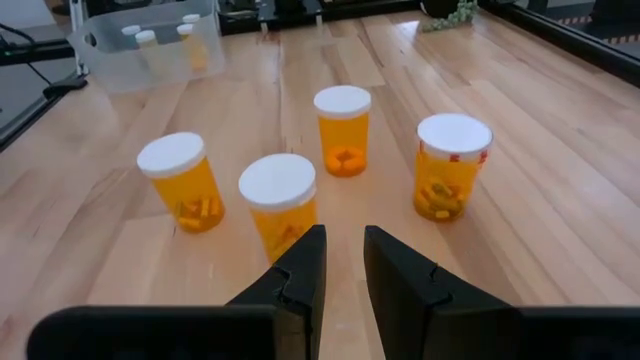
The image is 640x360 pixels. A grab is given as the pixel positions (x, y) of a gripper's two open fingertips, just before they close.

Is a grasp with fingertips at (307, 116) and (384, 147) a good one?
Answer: Yes

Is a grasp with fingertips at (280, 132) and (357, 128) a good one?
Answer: No

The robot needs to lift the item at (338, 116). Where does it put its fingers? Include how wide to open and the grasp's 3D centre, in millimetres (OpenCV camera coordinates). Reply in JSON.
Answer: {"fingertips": [[304, 131], [382, 128]], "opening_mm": 66, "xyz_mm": [23, -44, 272]}

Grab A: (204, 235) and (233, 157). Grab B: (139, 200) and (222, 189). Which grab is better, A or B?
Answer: B

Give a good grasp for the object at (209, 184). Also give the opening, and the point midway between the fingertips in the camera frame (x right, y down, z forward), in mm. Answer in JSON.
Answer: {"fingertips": [[138, 201], [226, 166]], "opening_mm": 66, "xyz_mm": [-97, 1, 240]}

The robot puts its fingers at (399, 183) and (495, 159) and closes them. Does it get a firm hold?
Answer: Yes

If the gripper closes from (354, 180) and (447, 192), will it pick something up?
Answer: No

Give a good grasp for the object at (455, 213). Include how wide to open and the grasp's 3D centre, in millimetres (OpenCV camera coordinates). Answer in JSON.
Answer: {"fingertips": [[398, 158], [498, 177]], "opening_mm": 67, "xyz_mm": [90, -10, 225]}

